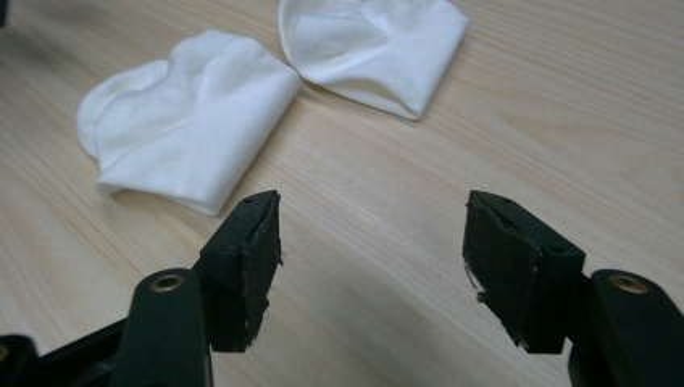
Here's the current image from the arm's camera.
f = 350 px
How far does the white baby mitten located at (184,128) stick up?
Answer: Approximately 3 cm.
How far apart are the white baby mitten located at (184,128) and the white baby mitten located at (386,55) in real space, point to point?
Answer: Approximately 11 cm.
